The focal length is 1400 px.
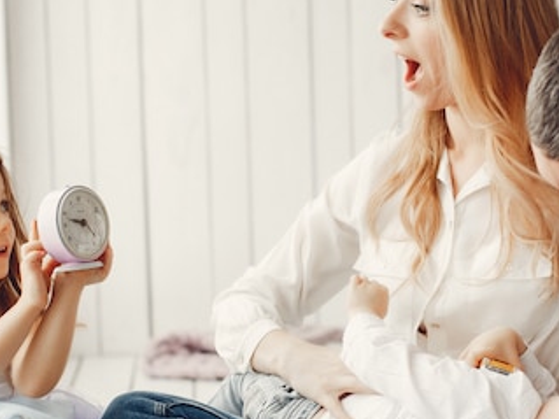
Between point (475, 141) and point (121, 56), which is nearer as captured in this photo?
point (475, 141)

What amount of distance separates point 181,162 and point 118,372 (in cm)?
62

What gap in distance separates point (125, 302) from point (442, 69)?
201cm

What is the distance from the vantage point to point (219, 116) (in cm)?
391

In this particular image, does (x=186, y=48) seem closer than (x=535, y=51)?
No

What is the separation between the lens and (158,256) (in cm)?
396

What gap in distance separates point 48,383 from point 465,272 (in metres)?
0.65

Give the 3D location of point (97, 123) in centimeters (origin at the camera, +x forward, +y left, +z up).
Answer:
(391, 51, 24)

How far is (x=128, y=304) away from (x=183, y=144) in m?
0.48

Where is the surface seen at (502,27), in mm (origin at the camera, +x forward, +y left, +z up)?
(2105, -334, 273)

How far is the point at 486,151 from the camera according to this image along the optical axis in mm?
2114

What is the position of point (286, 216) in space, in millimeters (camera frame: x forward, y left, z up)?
(3955, -20, -20)

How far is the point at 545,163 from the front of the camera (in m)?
1.79

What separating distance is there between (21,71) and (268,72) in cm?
68

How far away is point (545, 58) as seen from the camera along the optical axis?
1766 mm

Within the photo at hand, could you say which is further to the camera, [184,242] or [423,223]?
[184,242]

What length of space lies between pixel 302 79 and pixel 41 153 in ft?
2.47

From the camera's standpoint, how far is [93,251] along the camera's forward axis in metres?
2.08

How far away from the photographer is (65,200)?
2.04m

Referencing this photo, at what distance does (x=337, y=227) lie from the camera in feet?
7.71

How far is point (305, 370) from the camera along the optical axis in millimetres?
2074
